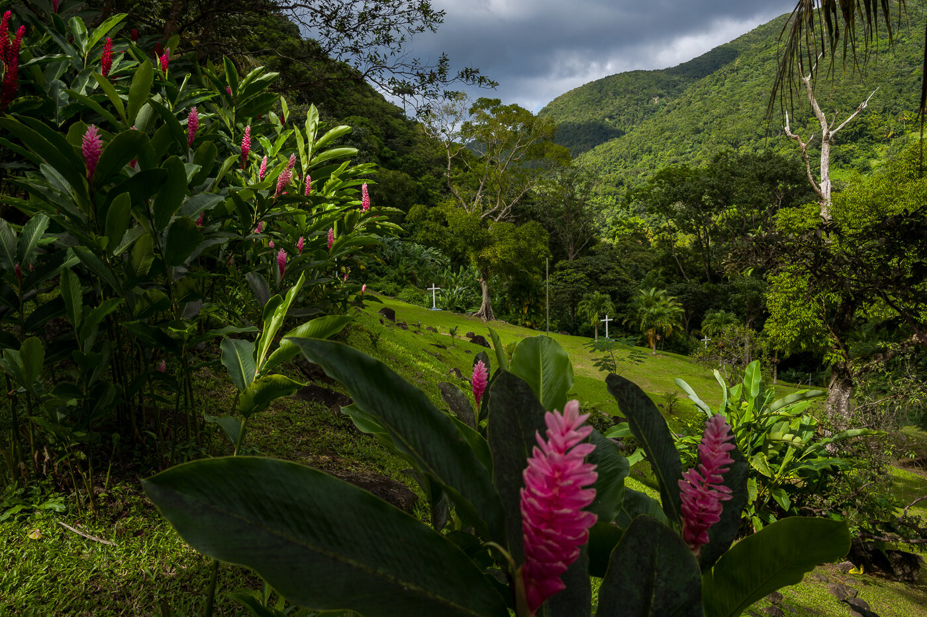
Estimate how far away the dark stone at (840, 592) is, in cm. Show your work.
Opposite edges: (826, 584), (856, 596)
Physical span ≈ 24.7 cm
Span in pixels = √((856 - 826)² + (596 - 584)²) = 32 px
Focal length ≈ 450 px
Depth = focal length · physical span / span in pixels = 450 · 24.7 / 32 = 347.3 cm
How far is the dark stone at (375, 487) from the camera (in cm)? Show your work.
Opposite edges: (328, 470), (412, 512)
Physical span ≈ 41.4 cm
Span in pixels = √((412 - 328)² + (512 - 470)²) = 94 px
Depth = focal length · physical span / span in pixels = 450 · 41.4 / 94 = 198.2 cm
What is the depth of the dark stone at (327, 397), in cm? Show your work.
Opposite edges: (298, 389), (347, 405)
Physical span ≈ 34.3 cm
Span in pixels = √((347 - 298)² + (405 - 389)²) = 52 px
Depth = focal length · physical span / span in pixels = 450 · 34.3 / 52 = 296.8 cm
